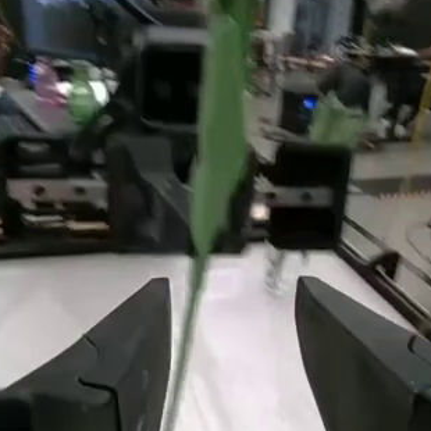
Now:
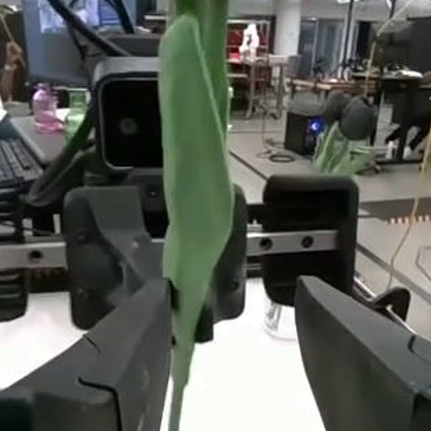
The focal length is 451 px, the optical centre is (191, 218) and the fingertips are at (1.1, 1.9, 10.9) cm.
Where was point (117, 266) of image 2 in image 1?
[149, 205]
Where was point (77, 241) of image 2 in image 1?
[117, 180]
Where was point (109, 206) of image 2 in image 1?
[145, 153]
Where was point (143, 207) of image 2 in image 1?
[173, 158]
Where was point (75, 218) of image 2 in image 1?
[116, 161]
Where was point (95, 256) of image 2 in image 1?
[131, 195]
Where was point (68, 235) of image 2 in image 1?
[110, 175]
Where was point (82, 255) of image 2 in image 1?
[121, 193]
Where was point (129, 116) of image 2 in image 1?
[164, 79]
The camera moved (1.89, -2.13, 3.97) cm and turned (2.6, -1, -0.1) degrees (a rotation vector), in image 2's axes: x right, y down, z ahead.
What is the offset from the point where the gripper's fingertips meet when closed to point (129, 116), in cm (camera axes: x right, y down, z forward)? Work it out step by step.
In image 1: (164, 79)
Lens distortion: small
With the camera's turn undone = (164, 79) rotated by (-2.6, 1, 0.1) degrees = (172, 101)
Parallax in x = 172 - 129 = 43 px
Pixels from centre = 172 - 191 = -19 px
Depth = (focal length * move right - pixels from centre * move ahead) / parallax = (451 * 1.89 - (-19) * 3.97) / 43 = (852.39 - (-75.43)) / 43 = 927.82 / 43 = 21.6 cm
Right of the camera = (x - centre x) * depth / focal length = (129 - 191) * 21.6 / 451 = -3.0 cm
Down from the camera = (y - centre y) * depth / focal length = (116 - 218) * 21.6 / 451 = -4.9 cm
Offset = (right, down, depth) - fingertips = (-3.0, -4.9, 21.6) - (1.1, 1.9, 10.9) = (-4.1, -6.8, 10.7) cm
Between the fingers? no
